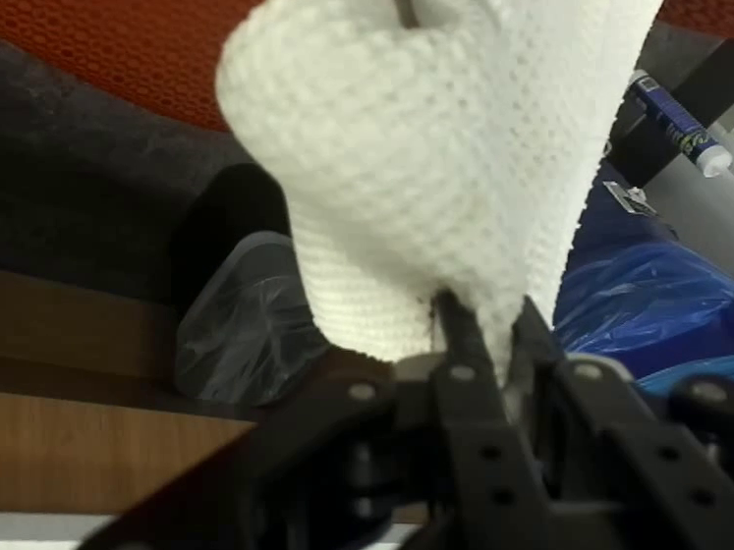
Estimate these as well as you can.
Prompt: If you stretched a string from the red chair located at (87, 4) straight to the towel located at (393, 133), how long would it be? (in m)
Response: roughly 0.691 m

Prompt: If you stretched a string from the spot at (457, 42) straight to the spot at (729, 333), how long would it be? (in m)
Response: roughly 1.056 m

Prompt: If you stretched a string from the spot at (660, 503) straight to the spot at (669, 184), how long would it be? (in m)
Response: roughly 1.871 m

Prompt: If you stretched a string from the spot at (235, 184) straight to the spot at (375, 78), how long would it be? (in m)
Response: roughly 1.489 m

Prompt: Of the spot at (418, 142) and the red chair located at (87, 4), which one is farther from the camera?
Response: the red chair located at (87, 4)

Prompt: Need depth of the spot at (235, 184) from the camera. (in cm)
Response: roughly 160.4 cm

